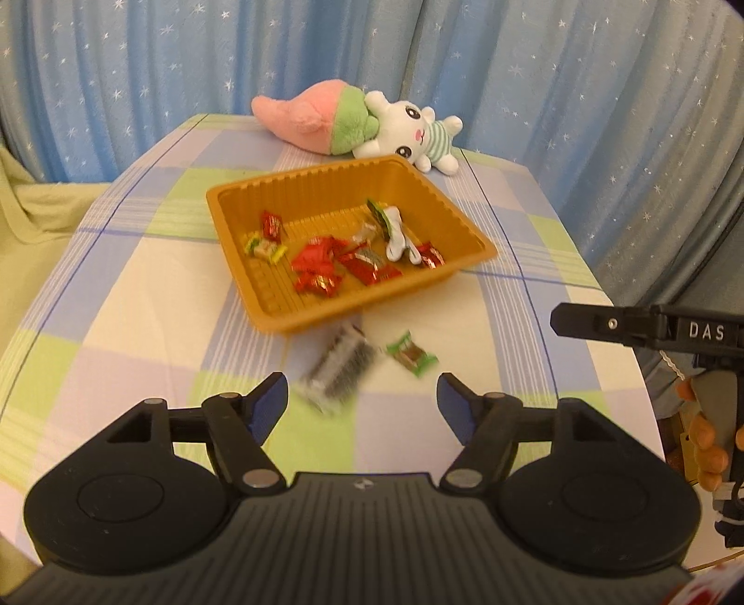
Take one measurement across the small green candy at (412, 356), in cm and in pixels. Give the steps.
Physical span: about 4.0 cm
Edges: (396, 341), (427, 369)
Apparent span = sqrt((427 - 396)^2 + (369 - 341)^2) = 42 px
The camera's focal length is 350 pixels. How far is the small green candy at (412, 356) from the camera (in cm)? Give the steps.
Depth = focal length * physical span / apparent span = 350 * 4.0 / 42 = 33.3 cm
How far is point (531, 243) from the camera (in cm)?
50.3
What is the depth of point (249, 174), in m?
0.512
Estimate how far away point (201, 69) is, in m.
0.631
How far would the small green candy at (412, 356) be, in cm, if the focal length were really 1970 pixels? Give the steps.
Depth = focal length * physical span / apparent span = 1970 * 4.0 / 42 = 187.6 cm
